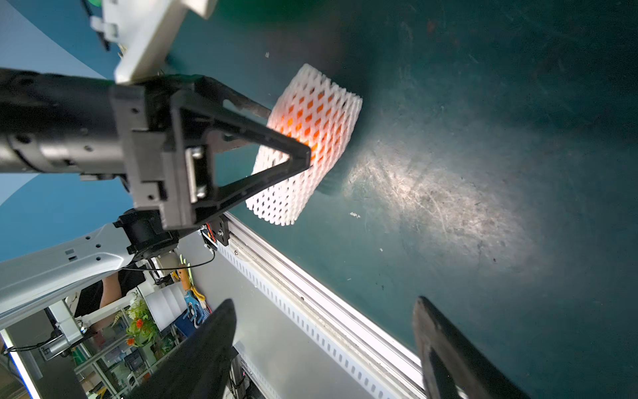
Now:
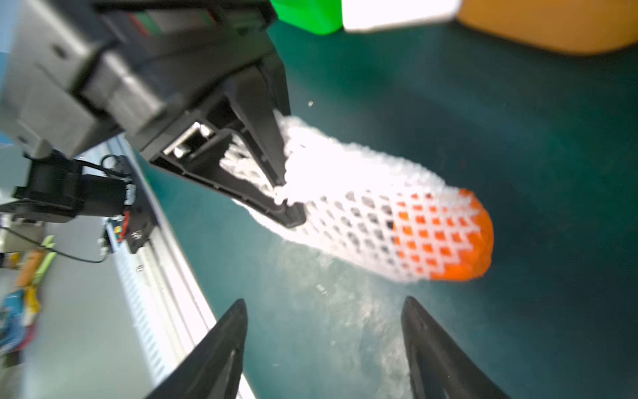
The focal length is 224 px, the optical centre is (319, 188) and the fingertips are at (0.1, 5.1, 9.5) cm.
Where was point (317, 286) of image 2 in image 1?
[350, 214]
